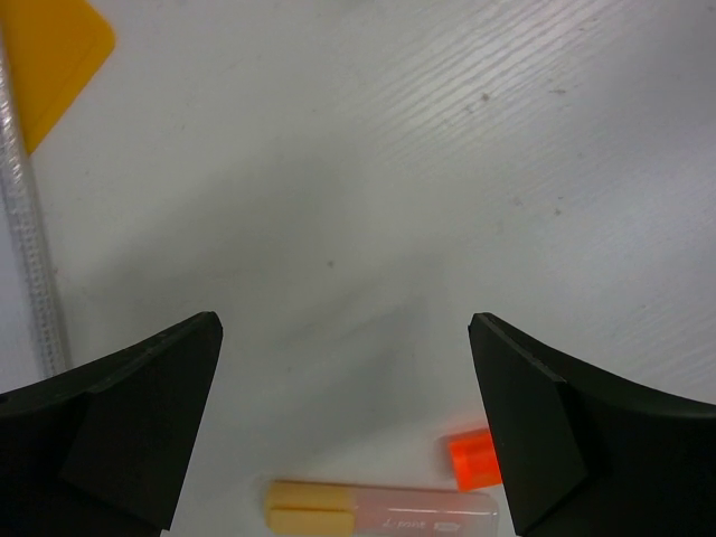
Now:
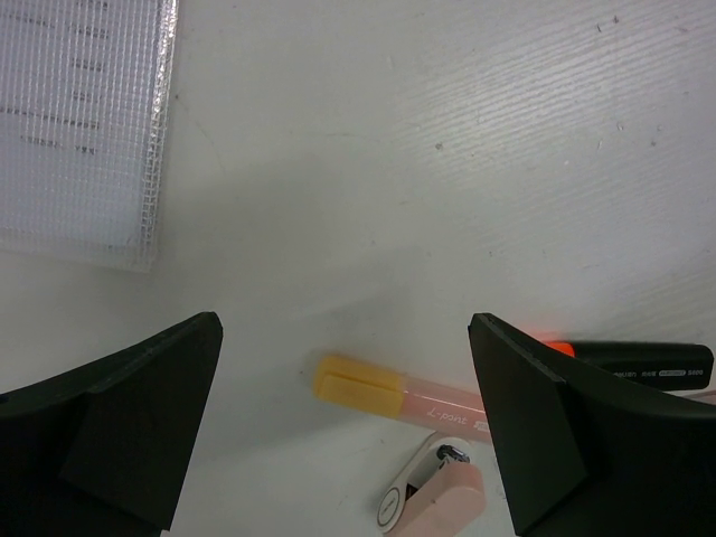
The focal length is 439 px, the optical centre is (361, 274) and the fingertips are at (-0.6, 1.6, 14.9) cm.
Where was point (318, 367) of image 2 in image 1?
[266, 499]
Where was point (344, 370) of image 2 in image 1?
[290, 500]
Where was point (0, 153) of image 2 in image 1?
out of view
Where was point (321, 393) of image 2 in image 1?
[272, 525]
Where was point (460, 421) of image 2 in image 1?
[418, 526]
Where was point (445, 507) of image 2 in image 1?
out of view
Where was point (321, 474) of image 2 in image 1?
out of view
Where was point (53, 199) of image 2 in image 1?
out of view
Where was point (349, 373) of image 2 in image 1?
[296, 502]
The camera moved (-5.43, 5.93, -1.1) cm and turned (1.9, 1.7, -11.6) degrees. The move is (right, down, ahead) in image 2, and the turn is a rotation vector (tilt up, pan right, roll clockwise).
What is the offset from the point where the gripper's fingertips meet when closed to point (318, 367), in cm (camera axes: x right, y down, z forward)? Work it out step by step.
Match in image 1: (266, 499)
Lens distortion: small
Without the rotation = (266, 499) rotated by (-1.9, -1.7, 11.6) degrees = (205, 494)
Disparity in y = 494 - 367 = 127 px
Pixels from centre = 494 - 274 = 220 px
Depth = (focal length · move down - pixels from centre · move ahead) / disparity = (439 · 5.93 - 220 · (-1.1)) / 127 = (2603.27 - (-242)) / 127 = 2845.27 / 127 = 22.4 cm
Right of the camera = (x - centre x) · depth / focal length = (318 - 361) · 22.4 / 439 = -2.2 cm
Down from the camera = (y - centre y) · depth / focal length = (367 - 274) · 22.4 / 439 = 4.7 cm
Offset = (right, down, depth) - fingertips = (-2.2, 4.7, 22.4) - (-0.6, 1.6, 14.9) = (-1.6, 3.1, 7.5) cm
Between the fingers? no
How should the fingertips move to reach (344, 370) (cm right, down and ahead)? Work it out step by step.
Match in image 1: (290, 500)
Lens distortion: small
Without the rotation = (290, 500) rotated by (-1.9, -1.7, 11.6) degrees = (229, 499)
Disparity in y = 499 - 370 = 129 px
Pixels from centre = 499 - 274 = 225 px
Depth = (focal length · move down - pixels from centre · move ahead) / disparity = (439 · 5.93 - 225 · (-1.1)) / 129 = (2603.27 - (-247.5)) / 129 = 2850.77 / 129 = 22.1 cm
Right of the camera = (x - centre x) · depth / focal length = (344 - 361) · 22.1 / 439 = -0.9 cm
Down from the camera = (y - centre y) · depth / focal length = (370 - 274) · 22.1 / 439 = 4.8 cm
Offset = (right, down, depth) - fingertips = (-0.9, 4.8, 22.1) - (-0.6, 1.6, 14.9) = (-0.3, 3.2, 7.2) cm
Between the fingers? no
